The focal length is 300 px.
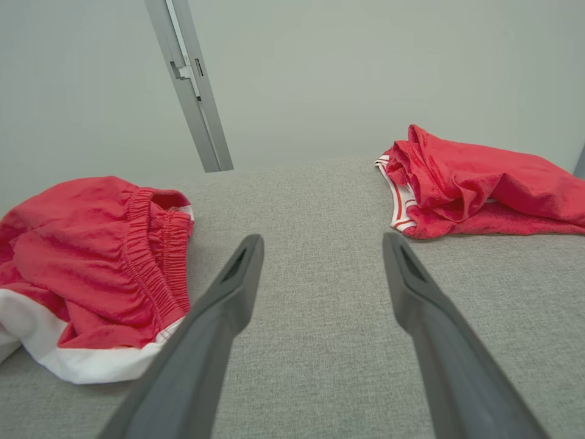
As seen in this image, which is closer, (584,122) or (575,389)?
(575,389)

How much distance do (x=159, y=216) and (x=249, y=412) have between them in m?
0.162

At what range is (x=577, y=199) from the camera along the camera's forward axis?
0.257 metres

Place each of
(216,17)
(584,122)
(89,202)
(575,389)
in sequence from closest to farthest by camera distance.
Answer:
(575,389) → (89,202) → (216,17) → (584,122)

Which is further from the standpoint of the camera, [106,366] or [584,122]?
[584,122]

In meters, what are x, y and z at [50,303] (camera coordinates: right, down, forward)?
(-0.172, 0.060, 0.221)

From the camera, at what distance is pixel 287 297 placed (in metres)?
0.237

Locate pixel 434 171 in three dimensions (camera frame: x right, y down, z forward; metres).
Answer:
(0.147, -0.050, 0.301)

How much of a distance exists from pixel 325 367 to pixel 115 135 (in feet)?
2.550

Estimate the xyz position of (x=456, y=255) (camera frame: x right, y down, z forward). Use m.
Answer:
(0.140, 0.031, 0.248)

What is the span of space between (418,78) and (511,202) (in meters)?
0.504

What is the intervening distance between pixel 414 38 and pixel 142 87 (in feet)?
1.958

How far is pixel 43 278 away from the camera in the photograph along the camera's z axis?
0.747 feet

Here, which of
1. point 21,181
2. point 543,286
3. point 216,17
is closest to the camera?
point 543,286

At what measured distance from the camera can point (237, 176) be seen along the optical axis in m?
0.452

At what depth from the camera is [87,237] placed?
0.240 meters

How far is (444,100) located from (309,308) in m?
0.658

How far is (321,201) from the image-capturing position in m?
0.344

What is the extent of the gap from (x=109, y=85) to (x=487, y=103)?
86.5 cm

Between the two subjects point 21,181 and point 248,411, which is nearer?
point 248,411

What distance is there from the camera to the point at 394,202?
31.5 centimetres

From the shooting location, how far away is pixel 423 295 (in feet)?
0.256

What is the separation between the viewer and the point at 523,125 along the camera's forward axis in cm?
69.8
